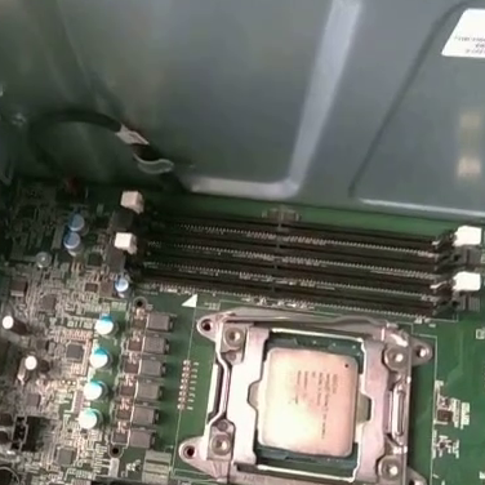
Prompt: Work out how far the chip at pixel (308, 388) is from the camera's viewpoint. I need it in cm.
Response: 21.4 cm

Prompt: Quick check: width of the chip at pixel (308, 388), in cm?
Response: 4.0 cm

